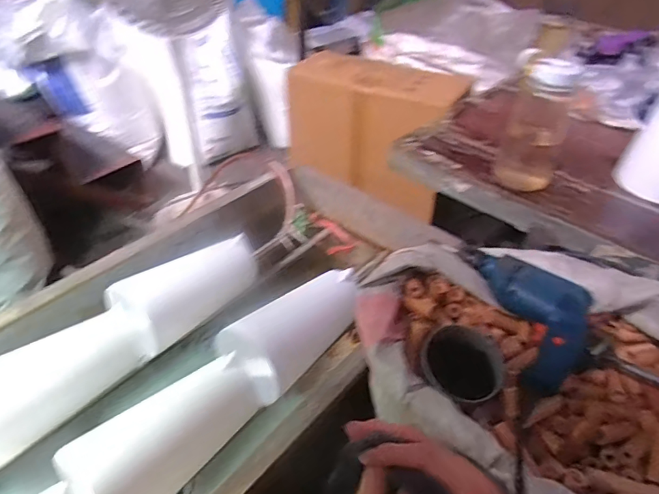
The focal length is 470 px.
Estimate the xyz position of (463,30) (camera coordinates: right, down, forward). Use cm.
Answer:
(43.8, -70.4, 154.0)

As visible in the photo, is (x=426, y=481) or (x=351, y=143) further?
(x=351, y=143)

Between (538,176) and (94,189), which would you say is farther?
(94,189)

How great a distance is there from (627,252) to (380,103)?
0.617m

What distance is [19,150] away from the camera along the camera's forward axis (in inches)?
55.34

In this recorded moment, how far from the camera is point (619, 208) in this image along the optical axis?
75.5 centimetres

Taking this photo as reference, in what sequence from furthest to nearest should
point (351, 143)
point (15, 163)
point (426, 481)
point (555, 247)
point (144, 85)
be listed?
point (144, 85) → point (15, 163) → point (351, 143) → point (555, 247) → point (426, 481)

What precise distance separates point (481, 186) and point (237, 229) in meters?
0.459

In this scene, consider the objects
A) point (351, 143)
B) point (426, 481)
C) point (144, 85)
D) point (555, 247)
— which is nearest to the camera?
point (426, 481)

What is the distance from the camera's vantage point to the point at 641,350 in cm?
66.2

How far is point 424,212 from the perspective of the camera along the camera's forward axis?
3.858 feet

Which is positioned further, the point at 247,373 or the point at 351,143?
the point at 351,143

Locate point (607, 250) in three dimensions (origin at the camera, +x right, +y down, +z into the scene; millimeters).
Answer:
(422, 5, 714)

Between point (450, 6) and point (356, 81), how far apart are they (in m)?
0.642

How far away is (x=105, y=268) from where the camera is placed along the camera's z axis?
2.626ft

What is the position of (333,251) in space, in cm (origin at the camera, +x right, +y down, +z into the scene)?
(0.9, 0.9, 101.0)

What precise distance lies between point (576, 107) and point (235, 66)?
134.5 centimetres

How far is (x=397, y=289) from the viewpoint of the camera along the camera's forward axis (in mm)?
691

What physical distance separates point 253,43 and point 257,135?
0.368 metres

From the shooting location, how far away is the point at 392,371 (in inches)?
22.74

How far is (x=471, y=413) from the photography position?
0.571 meters

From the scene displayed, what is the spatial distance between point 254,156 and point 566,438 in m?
1.767

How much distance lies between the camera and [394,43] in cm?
130.6
